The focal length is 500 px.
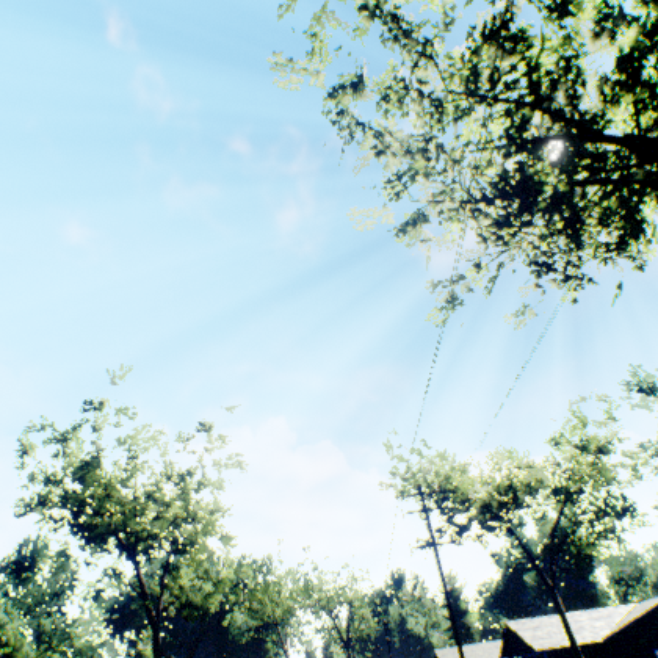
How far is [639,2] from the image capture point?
31.4ft

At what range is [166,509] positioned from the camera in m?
34.6

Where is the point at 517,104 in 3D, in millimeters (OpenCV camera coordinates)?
(3560, -4217, 10129)

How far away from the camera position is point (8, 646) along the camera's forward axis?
188ft

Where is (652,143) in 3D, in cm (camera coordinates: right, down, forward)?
(690, -390, 1144)

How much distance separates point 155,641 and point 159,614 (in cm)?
165

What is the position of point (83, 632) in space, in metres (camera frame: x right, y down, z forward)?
(-36.43, 45.08, 69.15)

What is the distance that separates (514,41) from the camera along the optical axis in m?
10.7

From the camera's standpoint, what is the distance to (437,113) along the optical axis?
38.1ft

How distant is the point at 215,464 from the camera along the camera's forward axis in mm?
31608

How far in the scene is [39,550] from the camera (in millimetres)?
73253

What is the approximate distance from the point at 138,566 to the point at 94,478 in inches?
247

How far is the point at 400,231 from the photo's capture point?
16.1m

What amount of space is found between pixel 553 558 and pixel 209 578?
84.3ft

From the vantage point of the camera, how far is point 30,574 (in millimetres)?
73713
